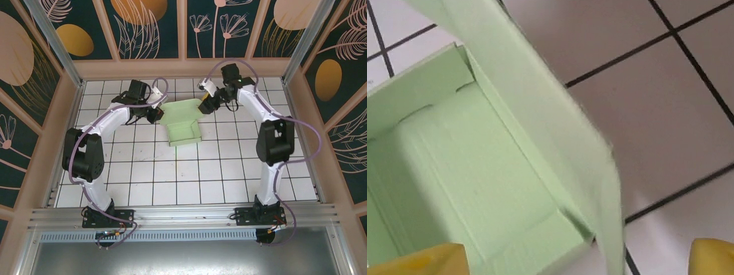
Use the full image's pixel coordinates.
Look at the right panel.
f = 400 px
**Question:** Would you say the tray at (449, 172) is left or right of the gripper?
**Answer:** Left, as far as I can tell.

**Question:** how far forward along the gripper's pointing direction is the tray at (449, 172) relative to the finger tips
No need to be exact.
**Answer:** Still 6 inches.

